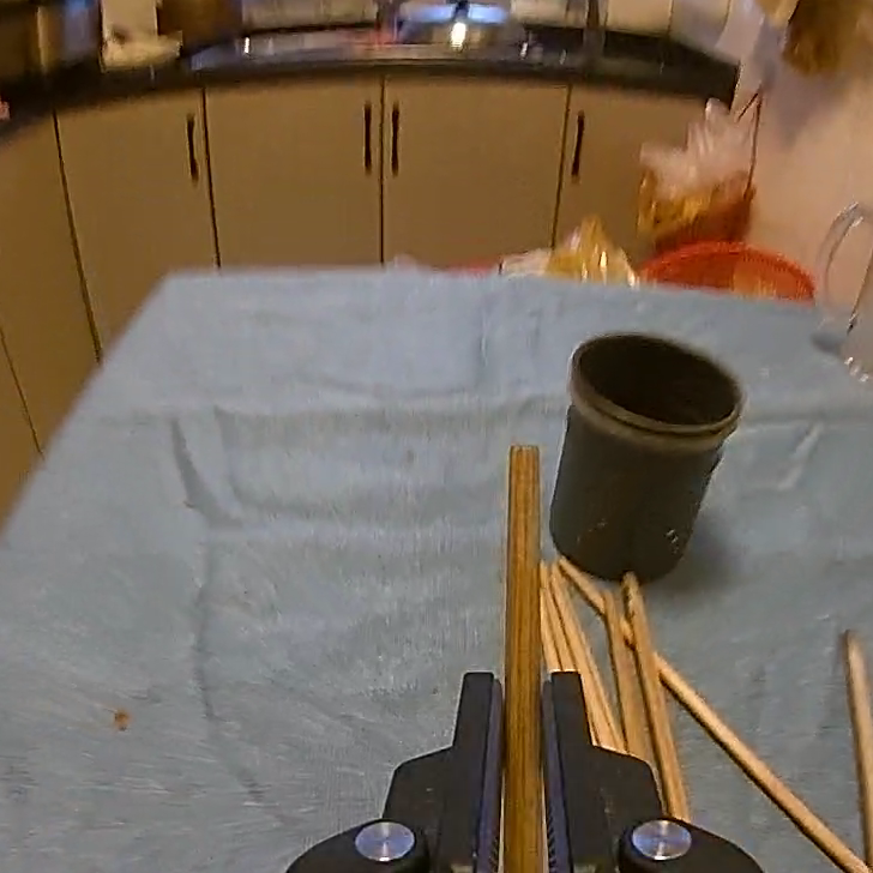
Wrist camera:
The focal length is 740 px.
**Any idea how wide the dark utensil cup is? Answer in cm.**
~7.1 cm

**The blue cloth near (313, 546) from the dark utensil cup near (645, 456), distance? Answer in cm.**
~17.3 cm

**Quick one: the dark utensil cup or the blue cloth, which is farther out from the camera?**
The blue cloth

**Estimate the physical length of the dark utensil cup from the picture. Answer in cm.**
~11.8 cm

